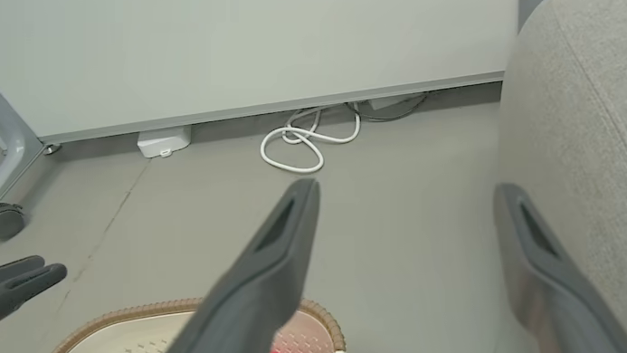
Which one's further back, point [391, 228] or point [478, 119]? -> point [478, 119]
Which one's further back, point [389, 121] or point [454, 348]? -> point [389, 121]
Which one's further back, point [219, 338] or point [58, 302]? -> point [58, 302]
